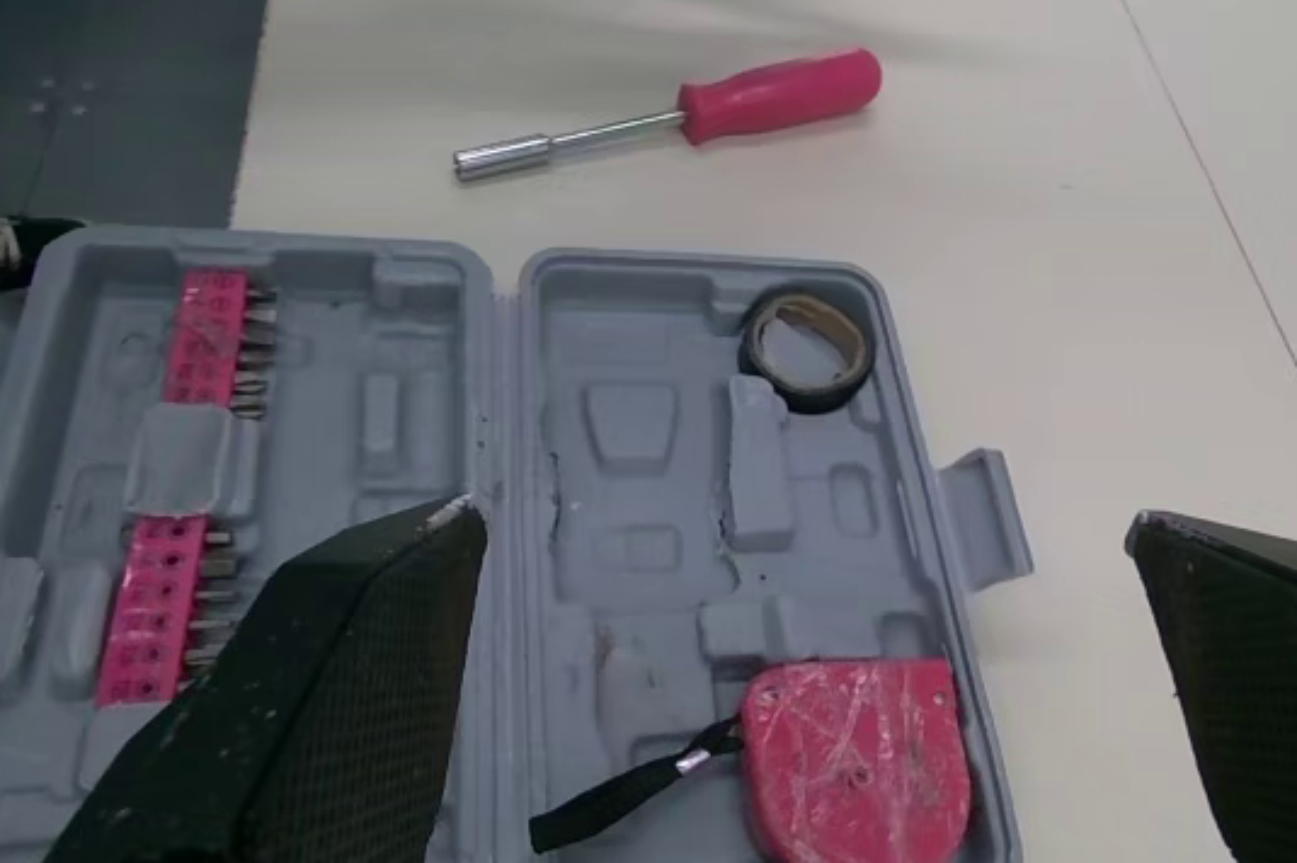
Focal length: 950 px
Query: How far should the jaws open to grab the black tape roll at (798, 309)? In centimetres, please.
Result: 4.2 cm
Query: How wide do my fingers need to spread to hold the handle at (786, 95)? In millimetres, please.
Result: 22 mm
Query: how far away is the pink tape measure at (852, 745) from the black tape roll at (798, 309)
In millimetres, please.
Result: 142 mm
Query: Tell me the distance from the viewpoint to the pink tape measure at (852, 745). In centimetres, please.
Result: 23.7 cm
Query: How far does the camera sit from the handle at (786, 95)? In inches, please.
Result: 14.0 in
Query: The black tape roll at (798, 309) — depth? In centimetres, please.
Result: 30.9 cm
